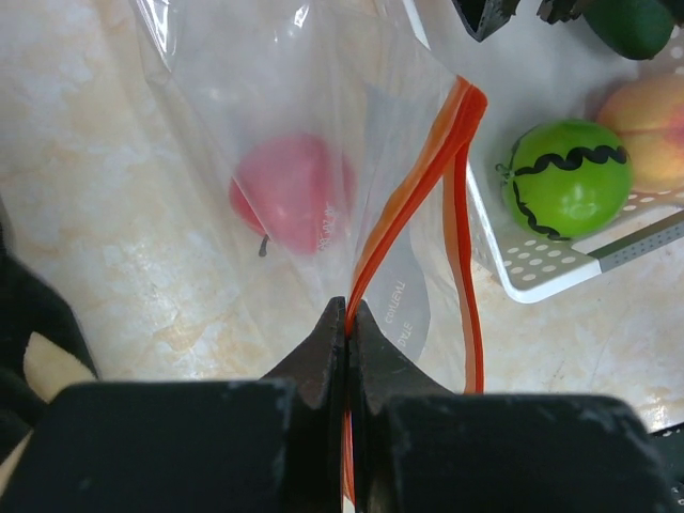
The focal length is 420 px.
- Estimate the camera's range to the surface at (385, 366). Answer in centimeters. Tell me briefly.
- Close to 8.8 cm.
- Would you say the surface at (21, 361) lies more than 13 cm from where the camera is? Write 1 for yes and 0 for no.
- 1
- How far away does the surface at (109, 34) sit from the point where this was shot? Answer in centimeters. Tell me briefly.
- 28.3 cm from the camera.
